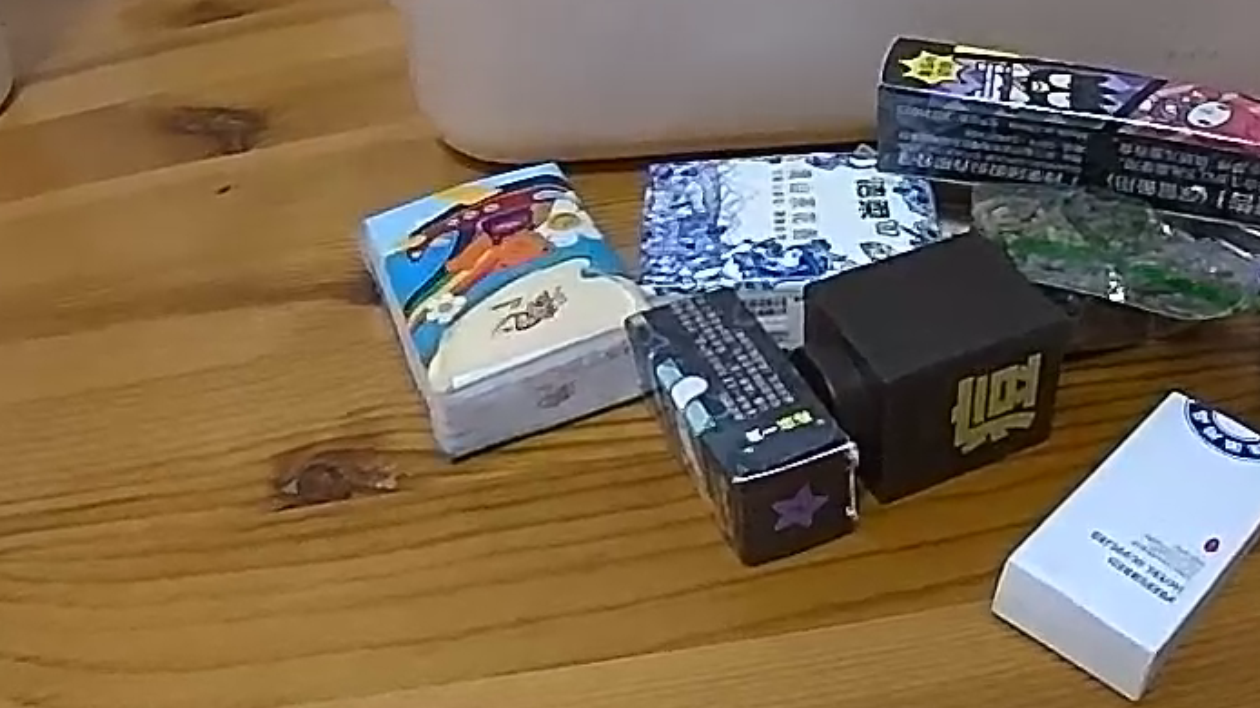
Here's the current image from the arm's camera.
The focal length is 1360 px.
- To pick up the white box seen at (1130, 556), how wide is it across? A rough figure will do. Tell me briefly.
- The white box seen at (1130, 556) is roughly 3 cm across.
- Where along the depth axis is the white box seen at (1130, 556), counting from the camera? A rough figure will do. Tell me briefly.
- The white box seen at (1130, 556) appears at a camera distance of 23 cm.
